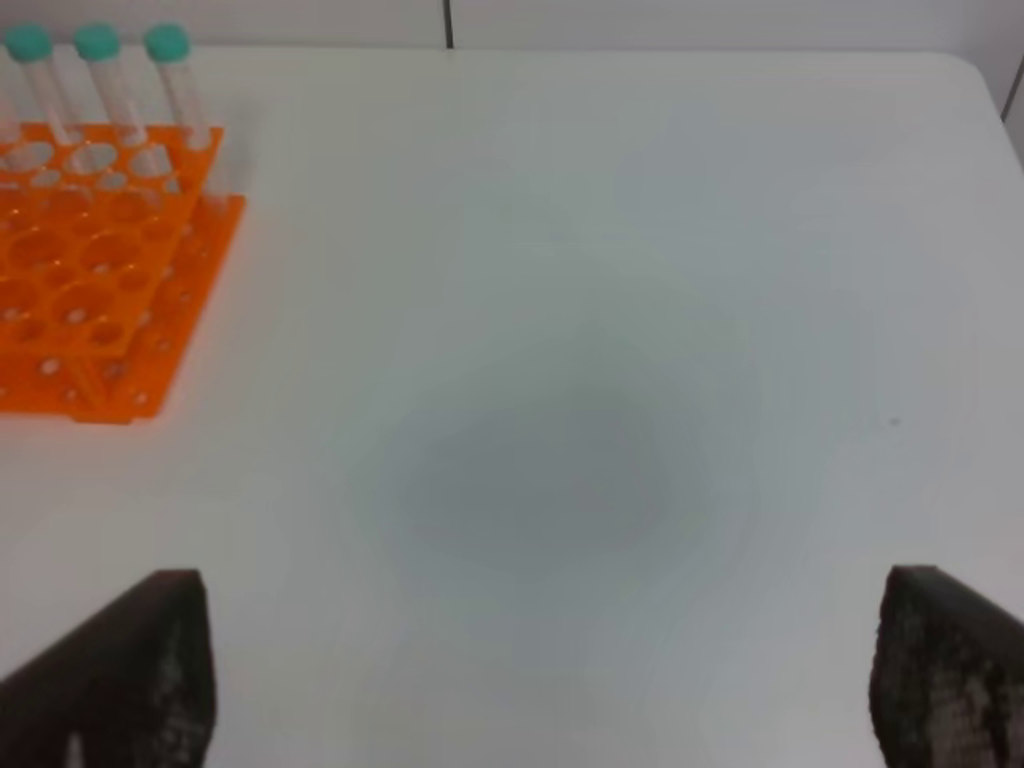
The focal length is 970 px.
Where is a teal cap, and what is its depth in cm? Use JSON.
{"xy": [168, 47], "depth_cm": 49.9}
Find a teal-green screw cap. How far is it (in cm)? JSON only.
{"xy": [98, 44], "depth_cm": 50.3}
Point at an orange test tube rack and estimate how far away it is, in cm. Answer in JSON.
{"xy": [112, 252], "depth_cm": 49.1}
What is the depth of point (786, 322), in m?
0.519
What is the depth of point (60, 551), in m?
0.430
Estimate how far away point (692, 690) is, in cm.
38.6
